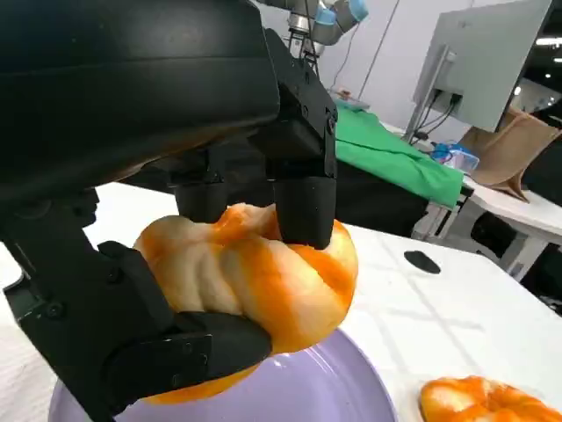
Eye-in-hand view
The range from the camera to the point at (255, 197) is 0.715 meters.
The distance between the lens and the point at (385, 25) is 1.855 meters.
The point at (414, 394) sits 0.283 meters from the camera.
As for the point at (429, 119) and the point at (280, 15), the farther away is the point at (280, 15).
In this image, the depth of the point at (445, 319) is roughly 0.407 meters.
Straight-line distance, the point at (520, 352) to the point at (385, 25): 1.897 meters.
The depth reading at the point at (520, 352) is 0.393 meters.
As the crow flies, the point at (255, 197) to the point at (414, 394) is 0.497 meters.
